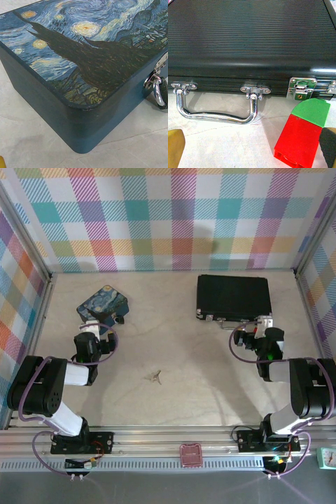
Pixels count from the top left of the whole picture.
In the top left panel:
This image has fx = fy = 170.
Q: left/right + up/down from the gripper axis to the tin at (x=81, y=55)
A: Along its own axes, the gripper should go toward the tin at (x=81, y=55) by 0.2 in to the left and 2.0 in up.
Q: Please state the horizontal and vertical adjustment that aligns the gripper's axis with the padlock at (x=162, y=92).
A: Aligning the claw with the padlock at (x=162, y=92) in the end effector's frame takes 2.7 in to the right and 0.6 in up.
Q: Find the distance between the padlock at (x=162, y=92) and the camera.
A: In this image, the depth of the padlock at (x=162, y=92) is roughly 5.9 in.
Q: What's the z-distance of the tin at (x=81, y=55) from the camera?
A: The tin at (x=81, y=55) is at a depth of 4.5 in.
